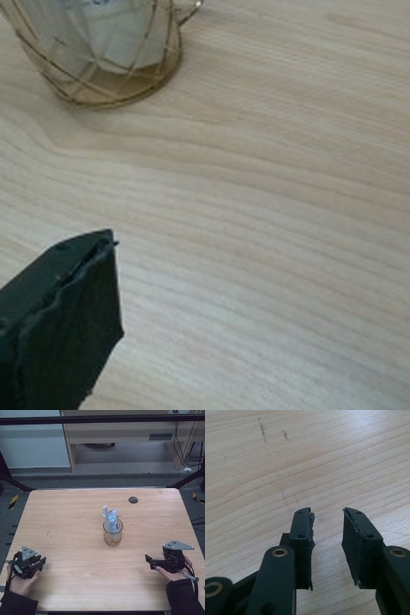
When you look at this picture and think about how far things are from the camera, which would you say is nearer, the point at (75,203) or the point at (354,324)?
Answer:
point at (354,324)
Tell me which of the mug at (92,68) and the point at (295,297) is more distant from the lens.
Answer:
mug at (92,68)
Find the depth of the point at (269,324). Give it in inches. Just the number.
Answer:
5.9
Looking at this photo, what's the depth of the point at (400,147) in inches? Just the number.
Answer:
7.2
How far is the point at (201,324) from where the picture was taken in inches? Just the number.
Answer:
6.1
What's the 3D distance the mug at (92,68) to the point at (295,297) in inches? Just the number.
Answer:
5.2
